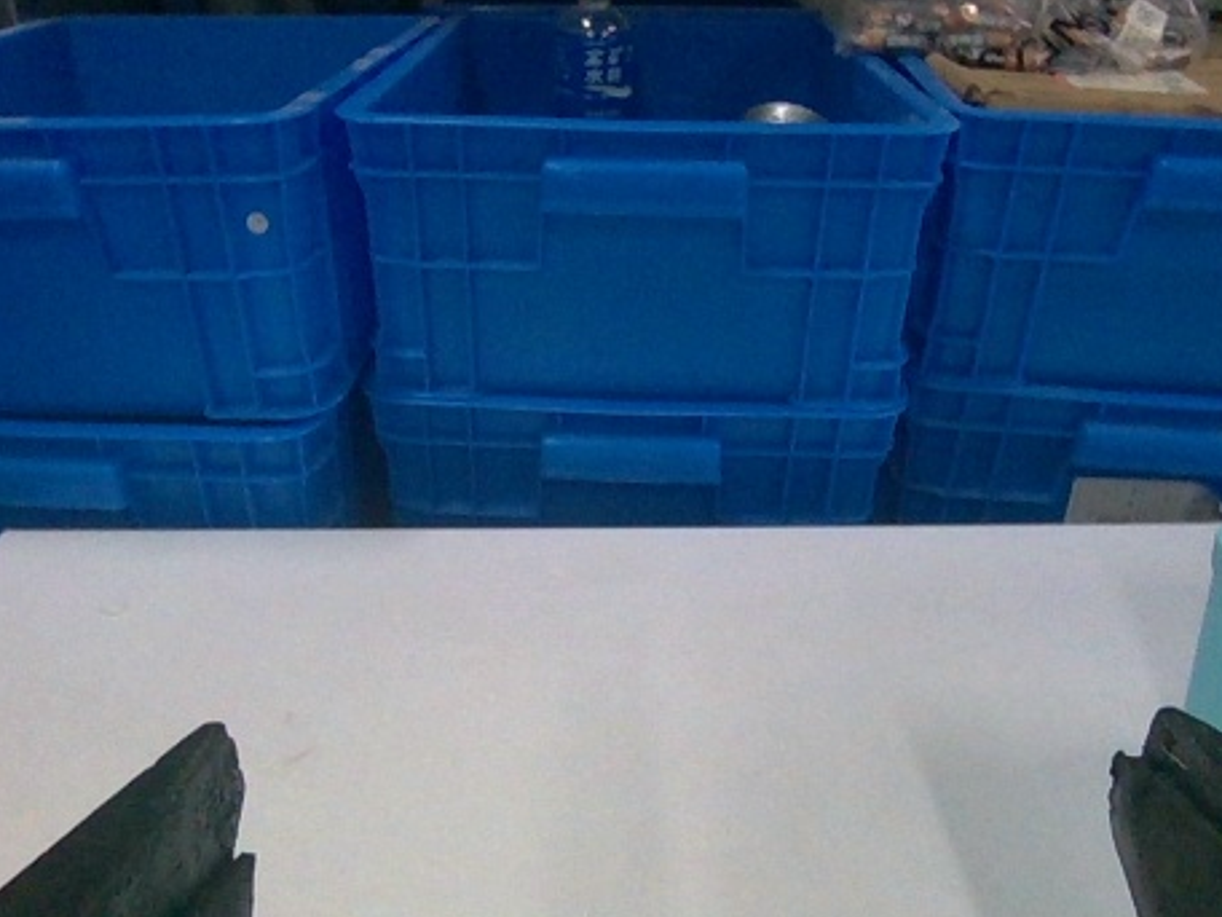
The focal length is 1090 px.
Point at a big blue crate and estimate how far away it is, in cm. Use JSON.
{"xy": [671, 253], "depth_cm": 57.5}
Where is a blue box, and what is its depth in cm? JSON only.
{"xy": [1113, 250], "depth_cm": 60.4}
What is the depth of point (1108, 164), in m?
0.58
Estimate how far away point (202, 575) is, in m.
0.56
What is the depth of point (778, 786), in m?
0.44
